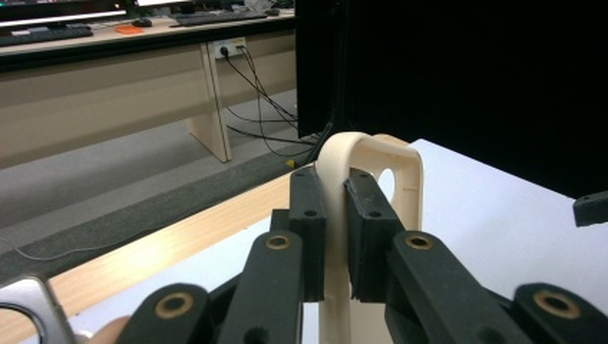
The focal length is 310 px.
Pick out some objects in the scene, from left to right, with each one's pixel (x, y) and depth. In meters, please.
- black computer keyboard: [55, 35]; 1.299 m
- orange mouse pad: [128, 29]; 1.360 m
- black computer mouse: [144, 22]; 1.450 m
- black computer keyboard: [224, 16]; 1.571 m
- white power strip: [233, 45]; 1.516 m
- computer monitor: [519, 89]; 0.897 m

